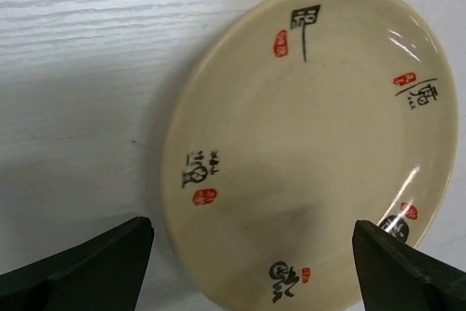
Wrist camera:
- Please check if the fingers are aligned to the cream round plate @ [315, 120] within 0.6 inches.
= No.
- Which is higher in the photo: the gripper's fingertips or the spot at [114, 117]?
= The spot at [114, 117].
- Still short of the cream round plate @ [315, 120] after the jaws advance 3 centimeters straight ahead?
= Yes.
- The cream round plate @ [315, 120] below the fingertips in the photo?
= No.
